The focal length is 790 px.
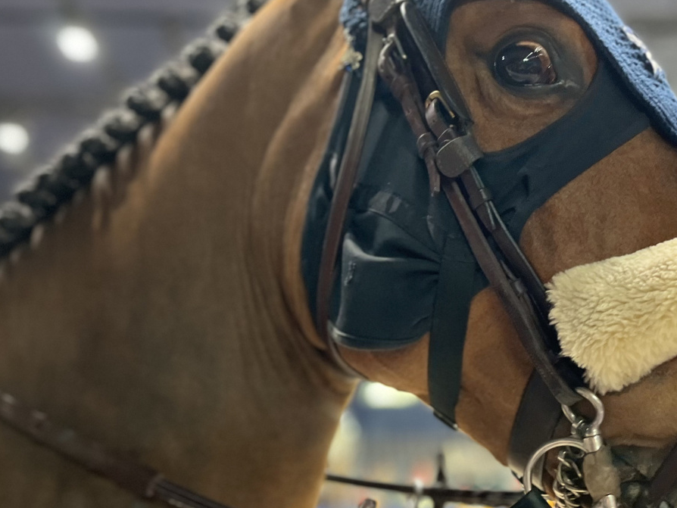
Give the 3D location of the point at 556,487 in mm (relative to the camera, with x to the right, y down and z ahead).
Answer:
(253, 271, 892)

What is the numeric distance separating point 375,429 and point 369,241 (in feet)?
57.2

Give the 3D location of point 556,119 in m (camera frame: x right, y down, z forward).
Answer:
(0.26, -0.16, 0.93)

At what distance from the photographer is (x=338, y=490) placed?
12.3m

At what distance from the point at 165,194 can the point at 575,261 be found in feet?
2.16

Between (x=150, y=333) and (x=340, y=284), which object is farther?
(x=150, y=333)

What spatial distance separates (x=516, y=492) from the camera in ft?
3.67

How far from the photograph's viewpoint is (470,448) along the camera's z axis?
16.3 m

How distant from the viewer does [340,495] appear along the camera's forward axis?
12434mm

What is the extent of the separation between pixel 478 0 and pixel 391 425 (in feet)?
57.6

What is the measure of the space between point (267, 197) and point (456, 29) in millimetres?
367

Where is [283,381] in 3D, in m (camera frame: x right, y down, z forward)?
(-0.08, 0.19, 1.18)

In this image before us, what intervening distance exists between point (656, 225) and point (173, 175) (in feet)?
2.42

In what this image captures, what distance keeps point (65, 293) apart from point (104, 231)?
11cm

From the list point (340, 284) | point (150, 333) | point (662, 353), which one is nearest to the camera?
point (662, 353)

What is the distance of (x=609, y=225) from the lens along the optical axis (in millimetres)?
885

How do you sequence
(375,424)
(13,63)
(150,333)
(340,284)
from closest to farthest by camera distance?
(340,284) → (150,333) → (13,63) → (375,424)

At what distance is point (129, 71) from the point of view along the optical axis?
38.8 feet

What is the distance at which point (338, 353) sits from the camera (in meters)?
1.07

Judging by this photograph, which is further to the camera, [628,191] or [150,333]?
[150,333]

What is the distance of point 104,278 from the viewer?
125 cm

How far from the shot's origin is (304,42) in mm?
1224

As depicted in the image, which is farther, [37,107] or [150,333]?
[37,107]
